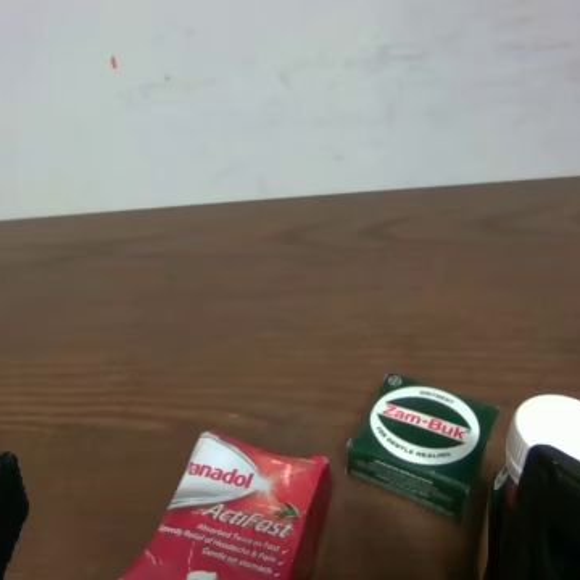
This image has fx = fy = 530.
Q1. If the goal is to move the gripper away from the green Zam-Buk box @ (418, 445), is the correct sideways direction left or right?
A1. left

Q2. Which way must the green Zam-Buk box @ (418, 445) move to reach the red Panadol packet, left or right?
A2. left

Q3. Which vertical image direction should the gripper follow to keep its distance from the red Panadol packet?
A3. up

